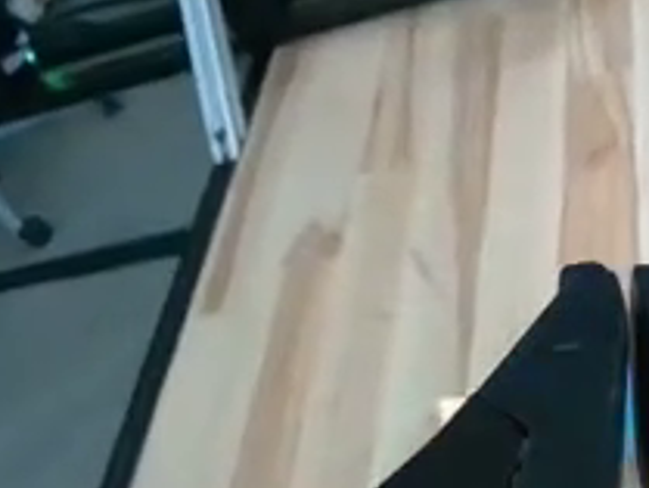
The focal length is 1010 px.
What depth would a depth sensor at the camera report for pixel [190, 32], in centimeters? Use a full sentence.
The distance between the lens and pixel [190, 32] is 72.0 cm.

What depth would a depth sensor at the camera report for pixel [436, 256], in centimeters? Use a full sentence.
The distance between the lens and pixel [436, 256] is 55.6 cm.

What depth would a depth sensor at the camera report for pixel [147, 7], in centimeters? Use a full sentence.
The distance between the lens and pixel [147, 7] is 87.4 cm.

